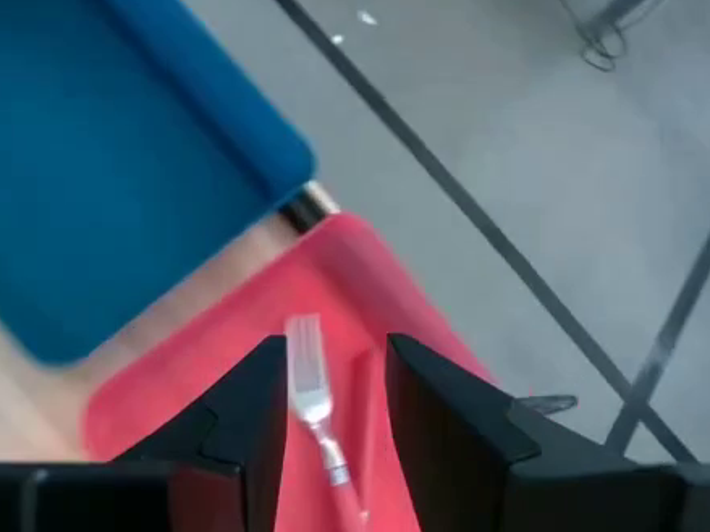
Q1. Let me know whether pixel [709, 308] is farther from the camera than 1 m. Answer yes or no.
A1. yes

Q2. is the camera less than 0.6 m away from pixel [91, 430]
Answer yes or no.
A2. yes

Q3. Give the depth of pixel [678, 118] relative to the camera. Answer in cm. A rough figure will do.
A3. 242 cm, roughly.

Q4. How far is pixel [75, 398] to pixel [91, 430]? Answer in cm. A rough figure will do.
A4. It's about 2 cm.

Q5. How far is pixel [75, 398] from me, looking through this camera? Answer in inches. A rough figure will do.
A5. I'd say 10 in.

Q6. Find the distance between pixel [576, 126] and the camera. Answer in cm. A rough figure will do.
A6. Close to 206 cm.

